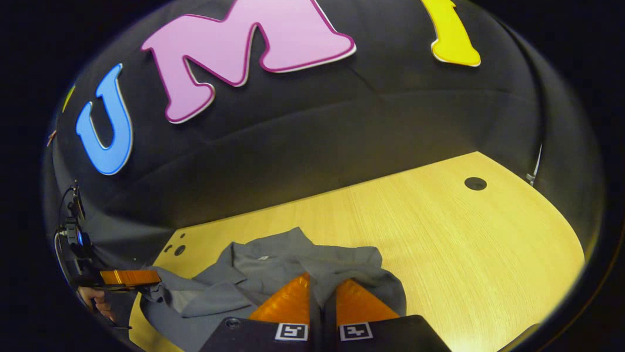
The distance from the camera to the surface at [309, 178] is 42 cm.
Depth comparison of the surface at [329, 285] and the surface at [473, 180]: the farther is the surface at [473, 180].
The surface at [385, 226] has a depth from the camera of 32 cm.
